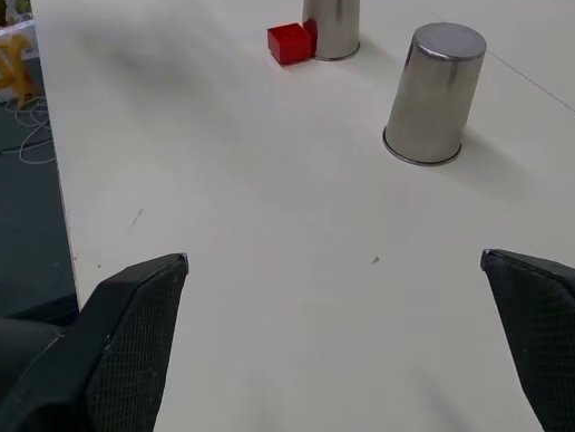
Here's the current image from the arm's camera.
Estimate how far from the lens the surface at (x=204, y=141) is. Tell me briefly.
In this image, the depth of the surface at (x=204, y=141) is roughly 32.3cm.
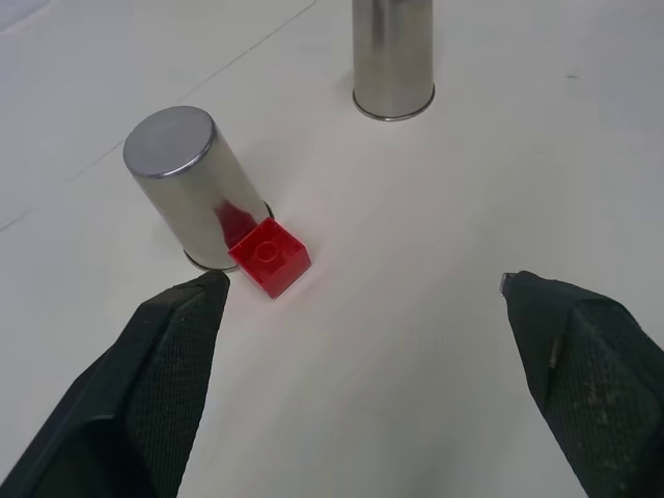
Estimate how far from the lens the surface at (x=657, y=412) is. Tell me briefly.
In this image, the depth of the surface at (x=657, y=412) is roughly 5.5cm.
